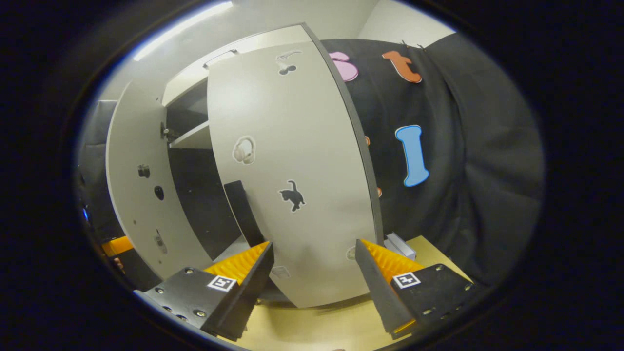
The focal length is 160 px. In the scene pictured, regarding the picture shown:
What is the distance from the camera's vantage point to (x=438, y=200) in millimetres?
587

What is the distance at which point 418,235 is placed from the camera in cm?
63.5

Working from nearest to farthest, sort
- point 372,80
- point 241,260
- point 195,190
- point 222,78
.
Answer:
1. point 241,260
2. point 222,78
3. point 195,190
4. point 372,80

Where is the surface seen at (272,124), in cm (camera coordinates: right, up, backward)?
(-7.1, 11.0, -25.5)

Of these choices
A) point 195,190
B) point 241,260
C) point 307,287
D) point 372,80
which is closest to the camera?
point 241,260

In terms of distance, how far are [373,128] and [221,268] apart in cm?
64.0

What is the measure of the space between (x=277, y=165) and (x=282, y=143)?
0.044 m

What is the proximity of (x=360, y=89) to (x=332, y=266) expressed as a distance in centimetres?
69.8

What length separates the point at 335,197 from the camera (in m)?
0.271

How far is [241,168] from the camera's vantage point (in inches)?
10.43

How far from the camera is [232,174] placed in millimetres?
266

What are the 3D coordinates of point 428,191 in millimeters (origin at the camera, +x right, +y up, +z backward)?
(541, -65, -586)

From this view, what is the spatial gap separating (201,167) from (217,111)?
1.026ft

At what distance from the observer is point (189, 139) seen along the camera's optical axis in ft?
1.138

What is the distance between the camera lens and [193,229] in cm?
33.4

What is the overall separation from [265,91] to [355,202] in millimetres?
292

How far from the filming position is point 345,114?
0.253 meters

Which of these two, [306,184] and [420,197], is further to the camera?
[420,197]

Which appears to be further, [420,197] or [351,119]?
[420,197]

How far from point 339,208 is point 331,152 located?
115 mm

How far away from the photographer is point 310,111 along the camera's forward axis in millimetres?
253

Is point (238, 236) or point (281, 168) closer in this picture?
point (281, 168)

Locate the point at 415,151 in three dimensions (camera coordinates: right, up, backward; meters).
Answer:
(0.439, 0.133, -0.558)
